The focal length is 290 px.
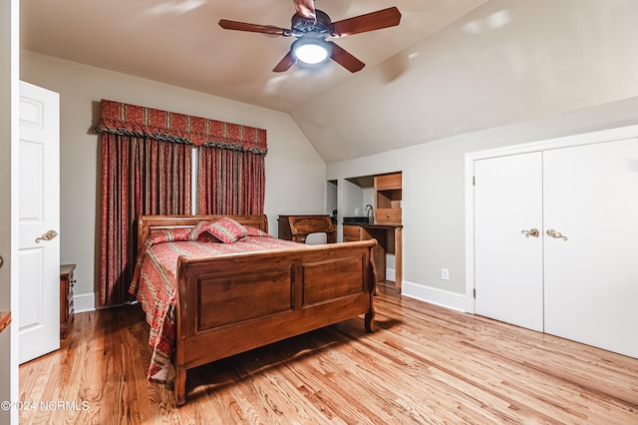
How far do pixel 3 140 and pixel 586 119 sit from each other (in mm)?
3715

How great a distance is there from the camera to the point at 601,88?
2357 millimetres

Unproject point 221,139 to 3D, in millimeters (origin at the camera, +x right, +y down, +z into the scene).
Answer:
(-1362, -1027, 4098)

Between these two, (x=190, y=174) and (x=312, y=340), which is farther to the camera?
(x=190, y=174)

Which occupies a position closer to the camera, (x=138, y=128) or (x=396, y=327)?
(x=396, y=327)

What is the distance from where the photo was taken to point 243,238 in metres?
3.70

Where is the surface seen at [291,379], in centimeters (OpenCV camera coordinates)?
(-19, 113, 198)

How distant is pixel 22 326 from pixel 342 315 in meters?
2.41

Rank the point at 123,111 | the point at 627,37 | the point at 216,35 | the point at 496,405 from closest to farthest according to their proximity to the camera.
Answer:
the point at 496,405
the point at 627,37
the point at 216,35
the point at 123,111

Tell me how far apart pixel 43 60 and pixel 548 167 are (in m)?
5.23

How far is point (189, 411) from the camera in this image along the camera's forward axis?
166 centimetres

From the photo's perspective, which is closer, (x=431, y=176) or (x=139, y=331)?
(x=139, y=331)

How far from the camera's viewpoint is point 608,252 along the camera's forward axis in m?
2.43

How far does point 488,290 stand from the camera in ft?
10.4

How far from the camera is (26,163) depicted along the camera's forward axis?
216 centimetres

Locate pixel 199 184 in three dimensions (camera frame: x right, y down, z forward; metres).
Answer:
(-1.61, -0.38, 3.95)

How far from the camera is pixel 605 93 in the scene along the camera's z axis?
2369mm

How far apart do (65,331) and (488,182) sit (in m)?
4.36

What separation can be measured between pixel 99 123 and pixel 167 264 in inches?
90.7

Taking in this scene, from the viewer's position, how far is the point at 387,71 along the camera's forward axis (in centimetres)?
326

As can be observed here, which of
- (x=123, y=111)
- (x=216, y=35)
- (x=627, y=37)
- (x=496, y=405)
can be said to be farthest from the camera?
(x=123, y=111)

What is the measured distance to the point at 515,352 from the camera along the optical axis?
238 cm

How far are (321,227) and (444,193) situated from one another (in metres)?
2.06
